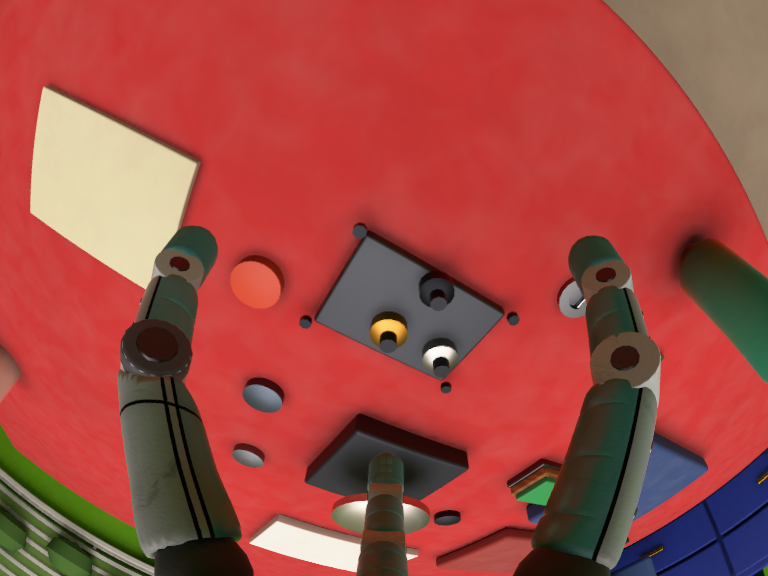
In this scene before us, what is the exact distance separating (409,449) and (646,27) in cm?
125.4

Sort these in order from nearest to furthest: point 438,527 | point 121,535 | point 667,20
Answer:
point 438,527, point 667,20, point 121,535

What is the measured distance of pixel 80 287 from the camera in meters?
0.300

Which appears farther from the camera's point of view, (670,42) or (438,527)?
(670,42)

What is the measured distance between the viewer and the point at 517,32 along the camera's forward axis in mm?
180

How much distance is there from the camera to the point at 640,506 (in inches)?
18.31

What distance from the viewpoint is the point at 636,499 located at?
1.57 inches

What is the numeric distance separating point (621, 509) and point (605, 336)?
0.037 m

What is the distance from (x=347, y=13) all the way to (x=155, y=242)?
0.761 feet

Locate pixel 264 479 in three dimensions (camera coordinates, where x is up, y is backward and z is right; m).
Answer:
(-0.285, -0.463, -0.178)

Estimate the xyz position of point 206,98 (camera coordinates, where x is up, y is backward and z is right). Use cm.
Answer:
(13.5, -20.9, -12.6)

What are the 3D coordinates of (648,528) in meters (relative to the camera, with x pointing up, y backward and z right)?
(-0.674, -0.651, 0.741)

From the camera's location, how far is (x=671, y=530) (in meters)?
1.154

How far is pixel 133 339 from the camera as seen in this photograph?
0.057 m

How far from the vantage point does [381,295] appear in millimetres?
273

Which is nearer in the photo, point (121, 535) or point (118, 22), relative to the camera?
point (118, 22)

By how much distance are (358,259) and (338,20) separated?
167 millimetres

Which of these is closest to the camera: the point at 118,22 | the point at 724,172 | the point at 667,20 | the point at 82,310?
the point at 118,22

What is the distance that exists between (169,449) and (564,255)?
0.284m

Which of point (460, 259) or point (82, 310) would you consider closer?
point (460, 259)

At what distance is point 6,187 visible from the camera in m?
0.236

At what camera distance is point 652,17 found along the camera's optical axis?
2.108 ft

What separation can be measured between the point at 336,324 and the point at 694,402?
506mm
